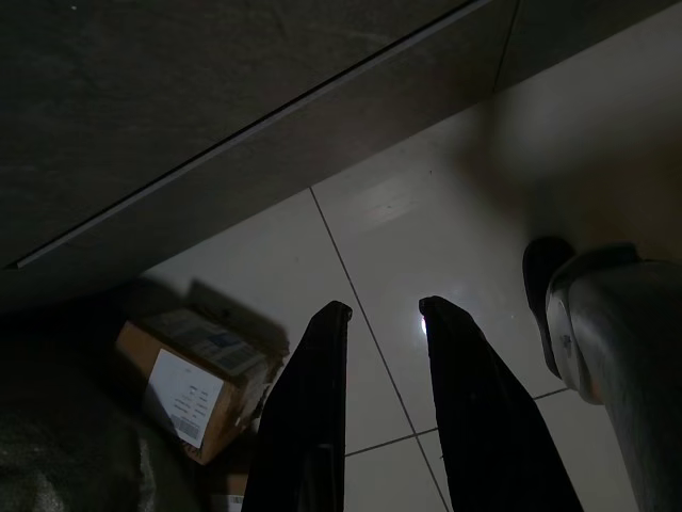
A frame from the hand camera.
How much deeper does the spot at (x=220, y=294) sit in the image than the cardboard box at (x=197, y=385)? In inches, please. approx. 7.7 inches
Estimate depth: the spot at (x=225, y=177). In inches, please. approx. 16.8 inches
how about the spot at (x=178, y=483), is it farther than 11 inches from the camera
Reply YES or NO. YES
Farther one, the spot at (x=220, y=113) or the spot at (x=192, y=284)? the spot at (x=192, y=284)
